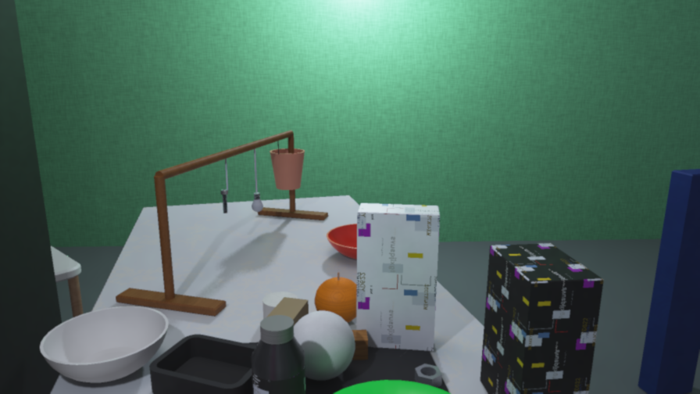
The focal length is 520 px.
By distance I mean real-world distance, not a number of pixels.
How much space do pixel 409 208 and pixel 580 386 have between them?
249 mm

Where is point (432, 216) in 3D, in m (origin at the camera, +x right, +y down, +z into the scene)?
(0.092, 0.022, 0.577)

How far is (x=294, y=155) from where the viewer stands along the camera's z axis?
1.080 m

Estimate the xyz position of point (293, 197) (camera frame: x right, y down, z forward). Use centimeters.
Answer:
(-12.7, 0.1, 116.1)

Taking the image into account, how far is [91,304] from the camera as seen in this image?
2284mm

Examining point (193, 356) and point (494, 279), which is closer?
point (494, 279)

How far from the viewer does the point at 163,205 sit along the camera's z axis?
0.699m

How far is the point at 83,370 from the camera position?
520mm

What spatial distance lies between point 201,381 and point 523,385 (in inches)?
12.05

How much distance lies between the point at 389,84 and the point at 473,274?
1122mm

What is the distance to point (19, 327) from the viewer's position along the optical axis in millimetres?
1020

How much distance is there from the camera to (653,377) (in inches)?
64.59

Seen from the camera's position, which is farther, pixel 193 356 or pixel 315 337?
pixel 193 356

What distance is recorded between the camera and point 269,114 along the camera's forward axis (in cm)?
287.5

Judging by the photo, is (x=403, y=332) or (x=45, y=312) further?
(x=45, y=312)

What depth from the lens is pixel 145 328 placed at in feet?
2.065

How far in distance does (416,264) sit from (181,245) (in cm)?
56.1
